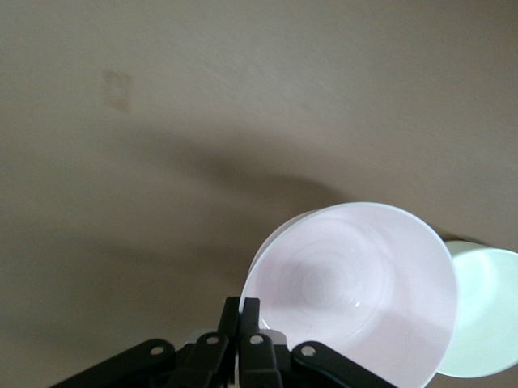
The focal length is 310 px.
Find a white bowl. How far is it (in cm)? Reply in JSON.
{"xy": [354, 278], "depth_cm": 20.7}
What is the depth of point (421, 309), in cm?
17.6
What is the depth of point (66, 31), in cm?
23.5
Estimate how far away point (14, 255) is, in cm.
28.1
